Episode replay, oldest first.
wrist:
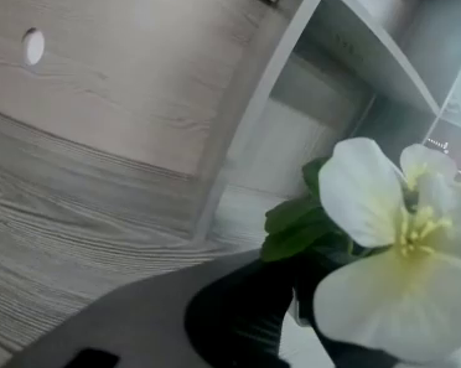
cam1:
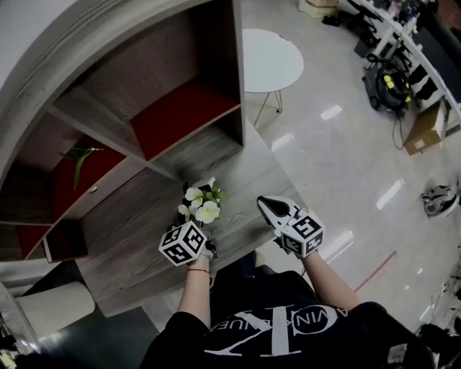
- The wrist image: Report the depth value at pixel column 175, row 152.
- Approximately 11 inches.
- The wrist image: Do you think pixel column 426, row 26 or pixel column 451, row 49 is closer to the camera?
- Going with pixel column 451, row 49.
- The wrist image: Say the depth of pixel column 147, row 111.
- Roughly 10 inches from the viewpoint.
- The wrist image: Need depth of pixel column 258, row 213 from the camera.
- Maybe 12 inches.
